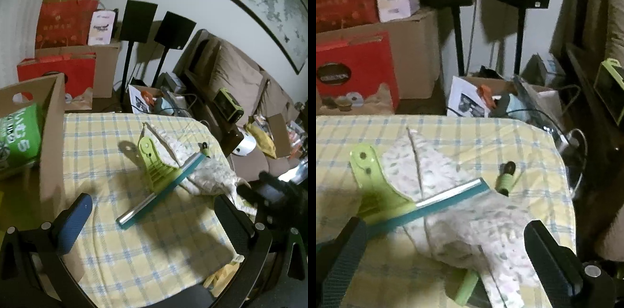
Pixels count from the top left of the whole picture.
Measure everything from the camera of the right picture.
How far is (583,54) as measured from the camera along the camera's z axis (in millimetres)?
745

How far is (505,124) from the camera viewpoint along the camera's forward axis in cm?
37.3

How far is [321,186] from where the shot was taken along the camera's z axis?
10.65 inches

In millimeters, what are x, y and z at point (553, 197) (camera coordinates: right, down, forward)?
(103, 52, 275)

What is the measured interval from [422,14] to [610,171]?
640 millimetres

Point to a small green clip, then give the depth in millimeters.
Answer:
(506, 184), 278 millimeters

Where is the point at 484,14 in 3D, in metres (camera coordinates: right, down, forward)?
(0.073, -0.587, 0.889)

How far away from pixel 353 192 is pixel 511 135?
0.773 ft

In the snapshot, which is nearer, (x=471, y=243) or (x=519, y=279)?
(x=519, y=279)

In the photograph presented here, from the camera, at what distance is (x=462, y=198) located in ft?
0.832

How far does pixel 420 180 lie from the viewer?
10.91 inches

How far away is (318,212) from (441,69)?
81.0 cm

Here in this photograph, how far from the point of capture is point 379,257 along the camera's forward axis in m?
0.213

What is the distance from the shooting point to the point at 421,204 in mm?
249

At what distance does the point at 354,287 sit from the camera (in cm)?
18.6

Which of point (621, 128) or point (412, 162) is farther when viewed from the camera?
point (621, 128)

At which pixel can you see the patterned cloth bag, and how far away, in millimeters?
(465,228), 210 millimeters

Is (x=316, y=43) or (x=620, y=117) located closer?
(x=620, y=117)

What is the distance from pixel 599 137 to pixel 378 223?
443 millimetres
